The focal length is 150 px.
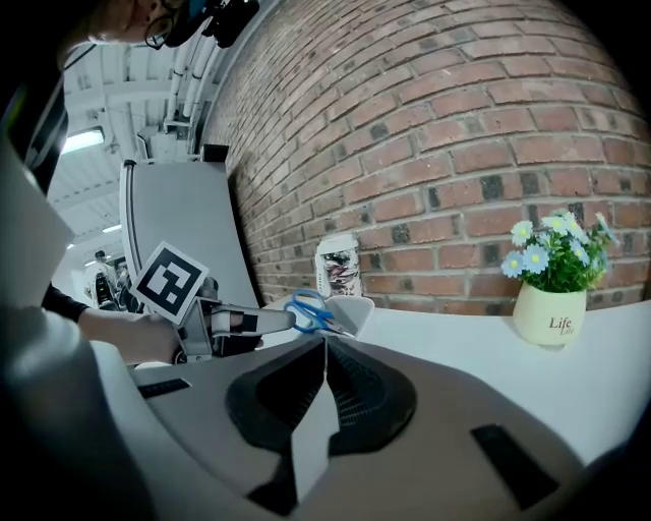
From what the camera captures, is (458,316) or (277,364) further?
(458,316)

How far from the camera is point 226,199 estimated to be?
27.17 inches

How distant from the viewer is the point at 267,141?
1.648 ft

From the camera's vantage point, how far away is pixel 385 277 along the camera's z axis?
1.161 feet

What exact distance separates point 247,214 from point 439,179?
2.695 ft

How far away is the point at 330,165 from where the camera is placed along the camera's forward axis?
36.5cm

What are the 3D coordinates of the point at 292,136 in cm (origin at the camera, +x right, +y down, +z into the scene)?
(-11.3, -39.8, 41.5)

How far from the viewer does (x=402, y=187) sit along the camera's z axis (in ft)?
0.90

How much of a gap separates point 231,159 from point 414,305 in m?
1.15

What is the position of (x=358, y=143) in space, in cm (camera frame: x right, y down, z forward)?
(7.2, -26.5, 30.1)

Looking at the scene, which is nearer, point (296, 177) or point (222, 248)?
point (296, 177)

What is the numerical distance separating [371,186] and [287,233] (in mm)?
351

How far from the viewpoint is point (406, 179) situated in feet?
0.87

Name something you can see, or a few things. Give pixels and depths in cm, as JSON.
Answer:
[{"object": "scissors", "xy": [310, 310], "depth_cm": 23.3}]

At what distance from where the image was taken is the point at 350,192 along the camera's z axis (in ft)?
1.16

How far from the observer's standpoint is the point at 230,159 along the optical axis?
2.501ft

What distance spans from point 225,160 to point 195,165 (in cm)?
16.0

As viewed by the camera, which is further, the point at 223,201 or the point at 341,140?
the point at 223,201
